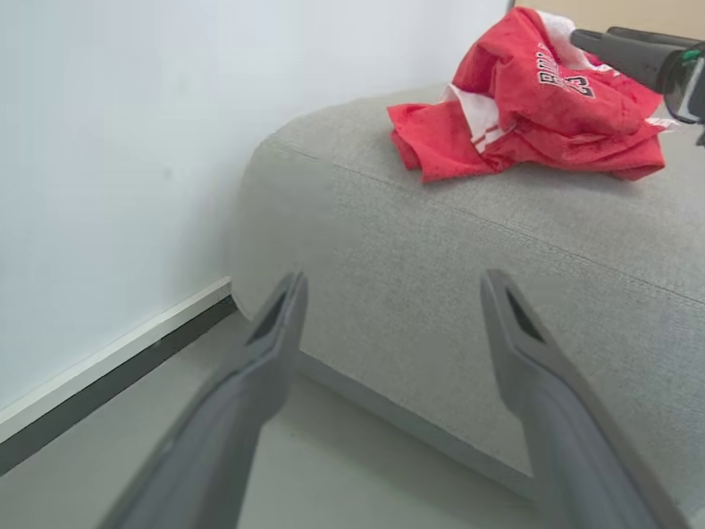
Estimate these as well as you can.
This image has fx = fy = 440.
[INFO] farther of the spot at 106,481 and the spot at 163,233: The spot at 163,233.
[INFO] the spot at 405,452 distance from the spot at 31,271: 0.409m.
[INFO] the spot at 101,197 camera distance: 0.429m.
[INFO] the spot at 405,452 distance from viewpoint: 0.484m.
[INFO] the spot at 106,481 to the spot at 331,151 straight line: 0.372m.
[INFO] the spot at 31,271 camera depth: 0.398m.
